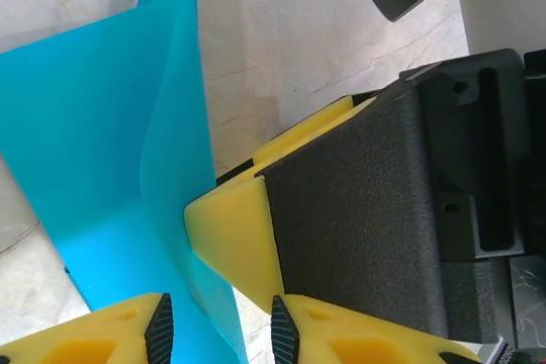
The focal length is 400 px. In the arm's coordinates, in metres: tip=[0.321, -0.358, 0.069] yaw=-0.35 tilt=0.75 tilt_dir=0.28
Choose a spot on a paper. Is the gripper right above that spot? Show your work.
Paper: at (83, 121)
Spot straight below the gripper: (133, 266)
Error right in the image ~ -0.016 m
Error up in the image ~ 0.047 m
Image right, in the arm's axes = (cos(yaw), sin(yaw)) = (cos(-0.35), sin(-0.35)) = (0.939, -0.343)
Image up, in the arm's axes = (-sin(yaw), cos(yaw)) = (0.343, 0.939)
Move = error right * image right + error up * image up = -0.016 * (0.939, -0.343) + 0.047 * (0.343, 0.939) = (0.001, 0.050) m
New position = tip + move = (0.321, -0.358) + (0.001, 0.050) = (0.322, -0.308) m
Length of the move = sqrt(0.001**2 + 0.050**2) = 0.050 m
Lined up (within 0.02 m)? 0.050 >= 0.02, so no
